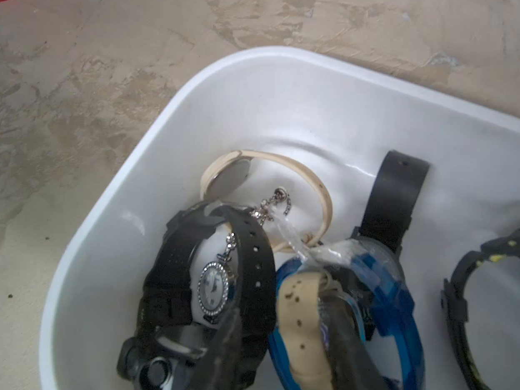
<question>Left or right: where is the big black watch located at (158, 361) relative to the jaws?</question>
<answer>Left</answer>
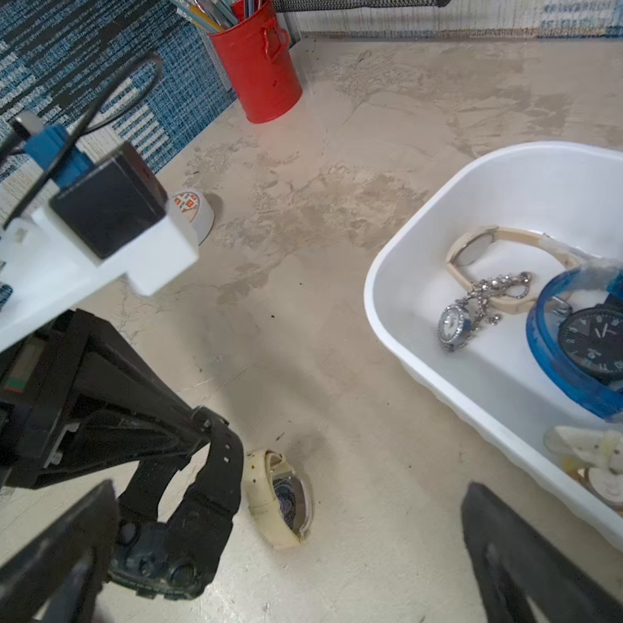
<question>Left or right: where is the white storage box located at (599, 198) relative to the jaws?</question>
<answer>Right</answer>
